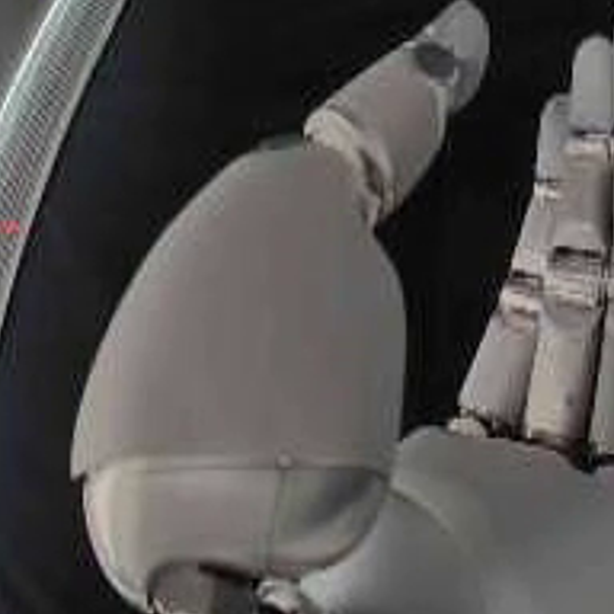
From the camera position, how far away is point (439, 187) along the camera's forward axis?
667mm

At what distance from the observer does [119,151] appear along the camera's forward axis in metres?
1.18

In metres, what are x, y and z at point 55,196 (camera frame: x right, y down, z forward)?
(-0.837, -0.241, 1.330)

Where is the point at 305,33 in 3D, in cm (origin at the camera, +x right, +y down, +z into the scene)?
(-2.3, -49.5, 91.8)

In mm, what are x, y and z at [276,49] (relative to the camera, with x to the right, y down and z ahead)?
(-90, -475, 952)

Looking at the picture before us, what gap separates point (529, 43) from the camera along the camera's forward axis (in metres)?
0.64

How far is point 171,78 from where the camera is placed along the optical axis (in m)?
1.14

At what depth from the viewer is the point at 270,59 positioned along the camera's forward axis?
0.95m

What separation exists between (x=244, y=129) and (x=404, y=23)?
0.40 meters

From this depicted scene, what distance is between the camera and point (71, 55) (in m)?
1.35

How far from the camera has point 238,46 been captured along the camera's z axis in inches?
40.48

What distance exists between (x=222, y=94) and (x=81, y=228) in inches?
21.25

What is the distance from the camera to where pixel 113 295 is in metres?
1.05

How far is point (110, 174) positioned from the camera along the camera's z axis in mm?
1185

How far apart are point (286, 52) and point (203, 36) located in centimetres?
33.5
